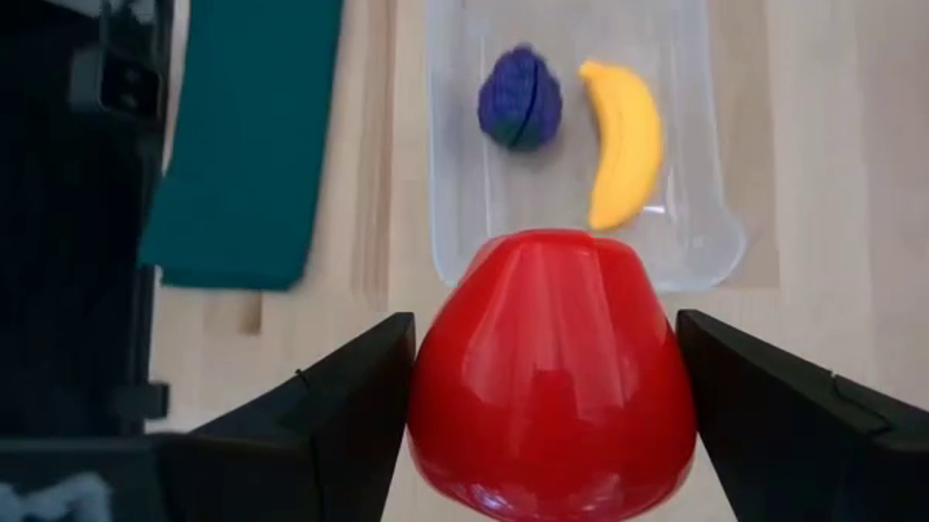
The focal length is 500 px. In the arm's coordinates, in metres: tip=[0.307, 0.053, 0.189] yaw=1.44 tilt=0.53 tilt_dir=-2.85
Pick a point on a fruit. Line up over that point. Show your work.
Fruit: pixel (551, 371)
Where the gripper would land: (545, 331)
Error right in the image ≈ 0.006 m
Error up in the image ≈ -0.004 m
Image right, in the arm's axes = (cos(yaw), sin(yaw)) = (cos(1.44), sin(1.44)) = (0.130, 0.991)
Image up, in the arm's axes = (-sin(yaw), cos(yaw)) = (-0.991, 0.130)
Move = error right * image right + error up * image up = 0.006 * (0.130, 0.991) + (-0.004) * (-0.991, 0.130) = (0.005, 0.005) m
New position = tip + move = (0.307, 0.053) + (0.005, 0.005) = (0.312, 0.058) m
Distance to move = sqrt(0.005^2 + 0.005^2) = 0.007 m
Lined up before moving (within 0.02 m)? 0.007 < 0.02, so yes
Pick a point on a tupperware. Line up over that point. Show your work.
Tupperware: pixel (449, 212)
Where the gripper would land: (545, 331)
Error right in the image ≈ -0.088 m
Error up in the image ≈ 0.066 m
Image right, in the arm's axes = (cos(yaw), sin(yaw)) = (cos(1.44), sin(1.44)) = (0.130, 0.991)
Image up, in the arm's axes = (-sin(yaw), cos(yaw)) = (-0.991, 0.130)
Move = error right * image right + error up * image up = -0.088 * (0.130, 0.991) + 0.066 * (-0.991, 0.130) = (-0.077, -0.079) m
New position = tip + move = (0.307, 0.053) + (-0.077, -0.079) = (0.230, -0.026) m
Distance to move = sqrt((-0.077)^2 + (-0.079)^2) = 0.110 m
Lined up before moving (within 0.02 m)? 0.110 >= 0.02, so no
